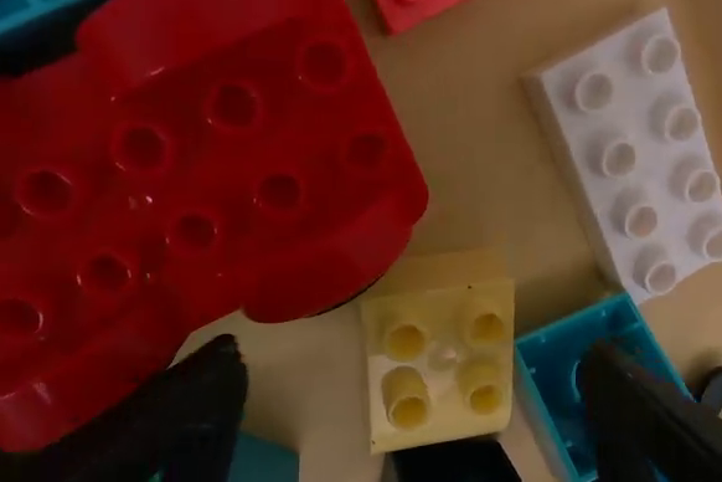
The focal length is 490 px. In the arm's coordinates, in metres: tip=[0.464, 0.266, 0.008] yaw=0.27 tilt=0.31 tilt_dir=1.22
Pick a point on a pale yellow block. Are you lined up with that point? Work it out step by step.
Pale yellow block: pixel (439, 336)
Going straight down, the gripper lands at: (405, 352)
Gap right in the picture: about 0.007 m
Gap up in the picture: about 0.002 m
Picture right, in the arm's axes = (cos(yaw), sin(yaw)) = (cos(0.27), sin(0.27)) = (0.964, 0.267)
Picture up, in the arm's axes = (-sin(yaw), cos(yaw)) = (-0.267, 0.964)
Move = gap right * picture right + gap up * picture up = 0.007 * (0.964, 0.267) + 0.002 * (-0.267, 0.964) = (0.006, 0.004) m
Goal = tip + move = (0.464, 0.266) + (0.006, 0.004) = (0.470, 0.270) m
Length of the move = sqrt(0.006^2 + 0.004^2) = 0.007 m
Lined up (within 0.02 m)? 0.007 < 0.02, so yes
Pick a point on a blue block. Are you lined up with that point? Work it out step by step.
Blue block: pixel (550, 352)
Going straight down, the gripper lands at: (405, 352)
Gap right in the picture: about 0.038 m
Gap up in the picture: about -0.010 m
Picture right, in the arm's axes = (cos(yaw), sin(yaw)) = (cos(0.27), sin(0.27)) = (0.964, 0.267)
Picture up, in the arm's axes = (-sin(yaw), cos(yaw)) = (-0.267, 0.964)
Move = gap right * picture right + gap up * picture up = 0.038 * (0.964, 0.267) + (-0.010) * (-0.267, 0.964) = (0.039, 0.001) m
Goal = tip + move = (0.464, 0.266) + (0.039, 0.001) = (0.503, 0.267) m
Length of the move = sqrt(0.039^2 + 0.001^2) = 0.039 m
Lined up (within 0.02 m)? 0.039 >= 0.02, so no
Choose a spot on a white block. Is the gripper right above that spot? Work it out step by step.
White block: pixel (615, 108)
Going straight down, the gripper lands at: (405, 352)
Gap right in the picture: about 0.051 m
Gap up in the picture: about 0.048 m
Picture right, in the arm's axes = (cos(yaw), sin(yaw)) = (cos(0.27), sin(0.27)) = (0.964, 0.267)
Picture up, in the arm's axes = (-sin(yaw), cos(yaw)) = (-0.267, 0.964)
Move = gap right * picture right + gap up * picture up = 0.051 * (0.964, 0.267) + 0.048 * (-0.267, 0.964) = (0.036, 0.060) m
Goal = tip + move = (0.464, 0.266) + (0.036, 0.060) = (0.500, 0.326) m
Length of the move = sqrt(0.036^2 + 0.060^2) = 0.070 m
Lined up (within 0.02 m)? 0.070 >= 0.02, so no
